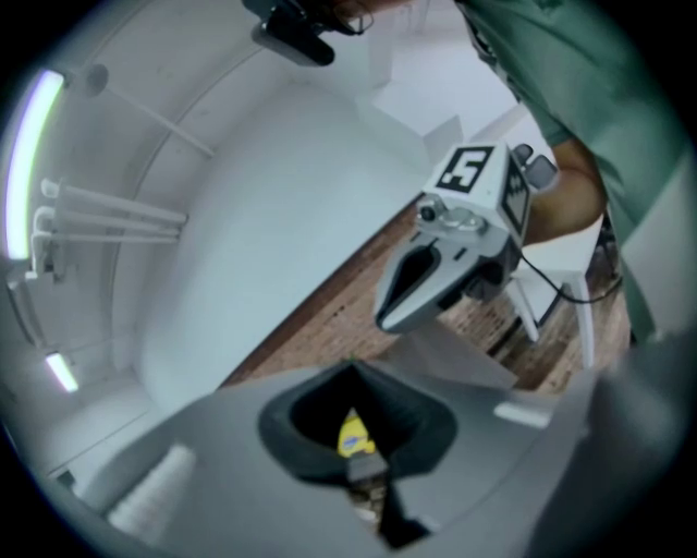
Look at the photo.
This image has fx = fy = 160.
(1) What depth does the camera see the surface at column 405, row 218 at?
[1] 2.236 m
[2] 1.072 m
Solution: 2
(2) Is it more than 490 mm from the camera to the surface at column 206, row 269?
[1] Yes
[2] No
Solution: 1
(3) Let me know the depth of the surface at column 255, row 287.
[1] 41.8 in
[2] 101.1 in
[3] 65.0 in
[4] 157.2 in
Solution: 1
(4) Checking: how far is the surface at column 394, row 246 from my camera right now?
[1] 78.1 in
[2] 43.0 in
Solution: 2
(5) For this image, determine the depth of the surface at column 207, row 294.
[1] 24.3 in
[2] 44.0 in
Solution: 2
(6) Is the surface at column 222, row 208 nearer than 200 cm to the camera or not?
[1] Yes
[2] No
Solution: 1
